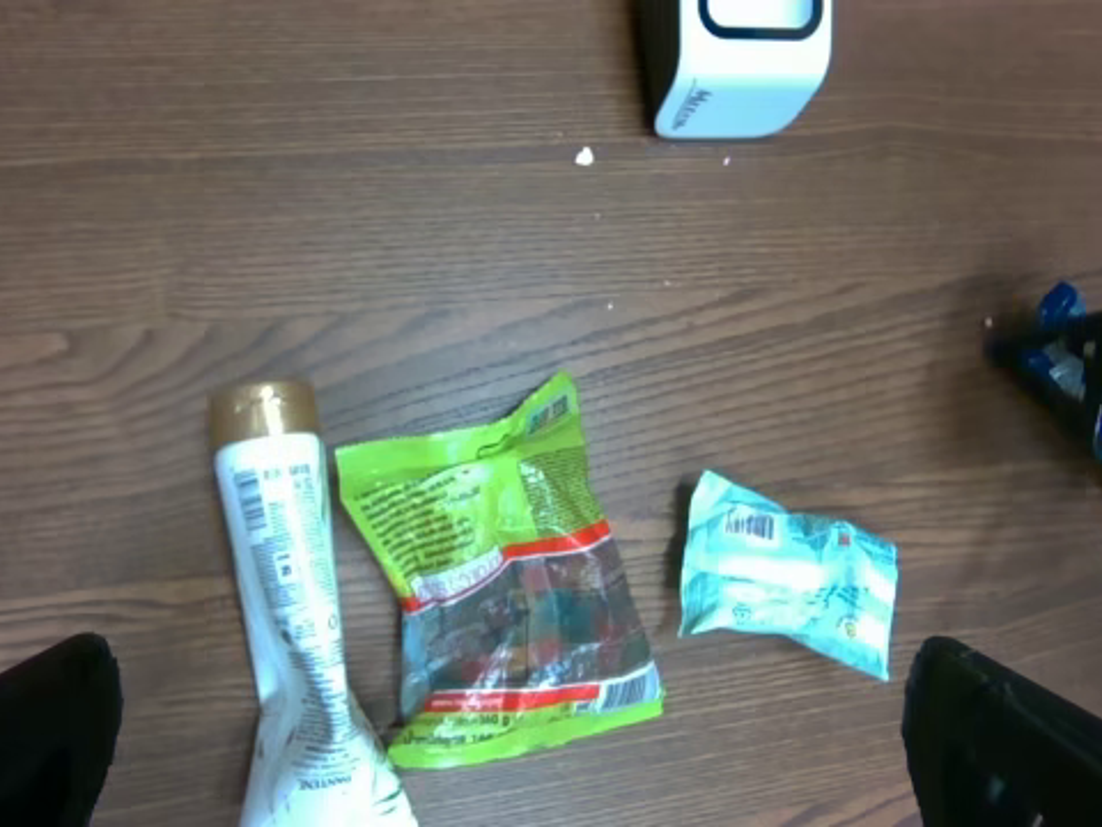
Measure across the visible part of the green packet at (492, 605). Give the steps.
Real size ≈ 15.4 cm
Endpoints: (443, 436), (534, 749)
Apparent size = √((534 − 443)² + (749 − 436)²) = 326 px
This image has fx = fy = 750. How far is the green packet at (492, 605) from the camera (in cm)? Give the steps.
Depth = focal length × real size ÷ apparent size = 750 × 15.4 ÷ 326 = 35.4 cm
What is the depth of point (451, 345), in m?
0.394
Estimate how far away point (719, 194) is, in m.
0.442
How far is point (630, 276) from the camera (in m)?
0.421
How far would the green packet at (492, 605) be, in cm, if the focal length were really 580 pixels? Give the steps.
Depth = focal length × real size ÷ apparent size = 580 × 15.4 ÷ 326 = 27.4 cm
